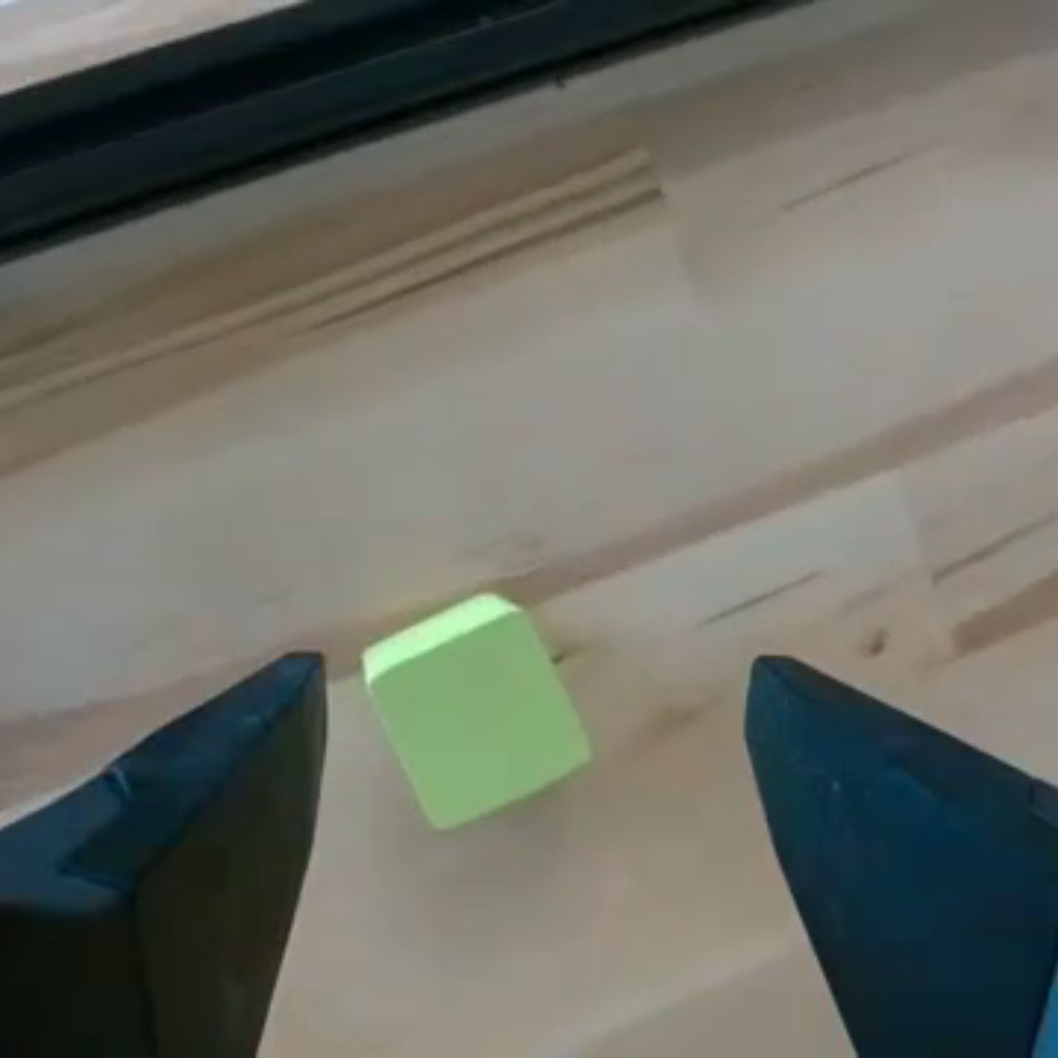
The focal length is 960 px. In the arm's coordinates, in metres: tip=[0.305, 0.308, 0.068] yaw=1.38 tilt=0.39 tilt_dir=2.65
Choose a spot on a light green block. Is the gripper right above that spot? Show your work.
Light green block: at (483, 730)
Where the gripper would land: (493, 658)
Gap right in the picture ≈ -0.002 m
Gap up in the picture ≈ -0.012 m
Picture right, in the arm's axes = (cos(yaw), sin(yaw)) = (cos(1.38), sin(1.38)) = (0.190, 0.982)
Picture up, in the arm's axes = (-sin(yaw), cos(yaw)) = (-0.982, 0.190)
Move = gap right * picture right + gap up * picture up = -0.002 * (0.190, 0.982) + (-0.012) * (-0.982, 0.190) = (0.011, -0.004) m
Target = tip + move = (0.305, 0.308) + (0.011, -0.004) = (0.316, 0.304) m
Distance to move = sqrt(0.011^2 + (-0.004)^2) = 0.012 m
Lined up (within 0.02 m)? 0.012 < 0.02, so yes
